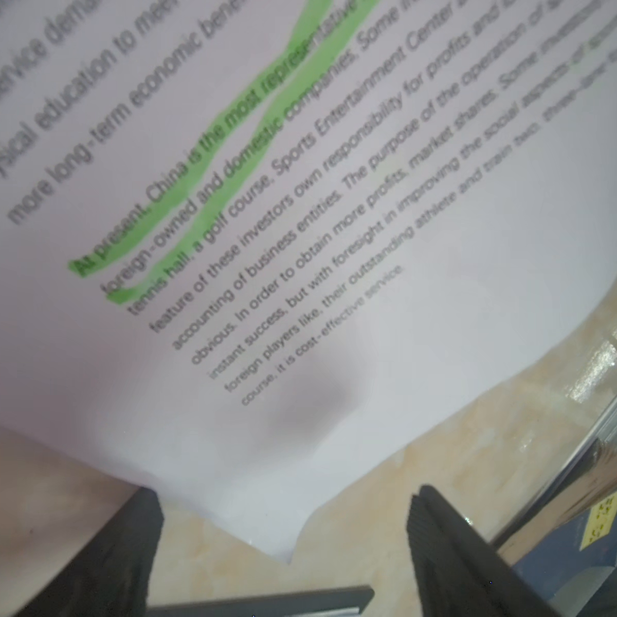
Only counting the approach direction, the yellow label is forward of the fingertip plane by 109 mm.
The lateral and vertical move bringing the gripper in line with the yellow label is 250 mm to the right and 164 mm down.
